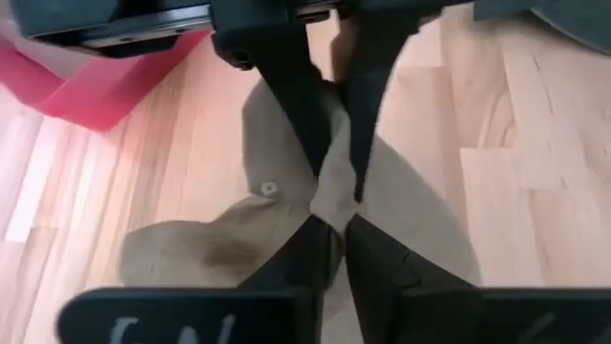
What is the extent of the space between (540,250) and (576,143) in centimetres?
9.3

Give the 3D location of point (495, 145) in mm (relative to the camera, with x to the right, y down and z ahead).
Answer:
(153, -24, 250)

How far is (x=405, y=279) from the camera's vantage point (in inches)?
2.41

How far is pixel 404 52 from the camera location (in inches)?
11.25

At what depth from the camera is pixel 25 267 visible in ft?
0.862

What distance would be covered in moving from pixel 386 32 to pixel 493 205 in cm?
19.2

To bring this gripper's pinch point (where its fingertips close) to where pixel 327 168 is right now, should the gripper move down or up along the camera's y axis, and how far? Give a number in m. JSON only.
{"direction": "up", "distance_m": 0.021}

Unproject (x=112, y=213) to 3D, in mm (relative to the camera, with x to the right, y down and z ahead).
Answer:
(-171, 34, 269)

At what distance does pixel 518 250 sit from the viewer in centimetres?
22.4

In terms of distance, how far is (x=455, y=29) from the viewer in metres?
0.287

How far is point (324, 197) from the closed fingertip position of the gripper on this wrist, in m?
0.013

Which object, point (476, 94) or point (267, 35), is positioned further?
point (476, 94)

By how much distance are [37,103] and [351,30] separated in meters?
0.265

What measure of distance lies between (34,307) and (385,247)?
0.312m

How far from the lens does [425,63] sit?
0.280 meters

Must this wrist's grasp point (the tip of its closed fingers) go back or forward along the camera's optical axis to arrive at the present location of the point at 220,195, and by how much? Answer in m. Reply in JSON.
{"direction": "forward", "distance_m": 0.153}

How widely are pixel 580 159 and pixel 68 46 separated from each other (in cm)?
32.2

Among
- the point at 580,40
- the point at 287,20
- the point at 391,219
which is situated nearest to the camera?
the point at 287,20

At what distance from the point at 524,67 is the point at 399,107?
0.115 meters

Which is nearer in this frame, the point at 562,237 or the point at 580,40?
the point at 562,237

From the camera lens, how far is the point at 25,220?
0.276 metres

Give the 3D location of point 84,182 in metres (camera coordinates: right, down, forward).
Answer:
(-0.205, 0.007, 0.281)

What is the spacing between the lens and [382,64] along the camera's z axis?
0.359ft

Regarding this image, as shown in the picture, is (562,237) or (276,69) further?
(562,237)

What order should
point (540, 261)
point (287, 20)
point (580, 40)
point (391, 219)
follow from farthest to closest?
1. point (580, 40)
2. point (540, 261)
3. point (391, 219)
4. point (287, 20)

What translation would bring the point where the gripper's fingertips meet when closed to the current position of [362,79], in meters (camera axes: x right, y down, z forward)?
(0.009, -0.053, 0.002)

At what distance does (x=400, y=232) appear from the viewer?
15.1 centimetres
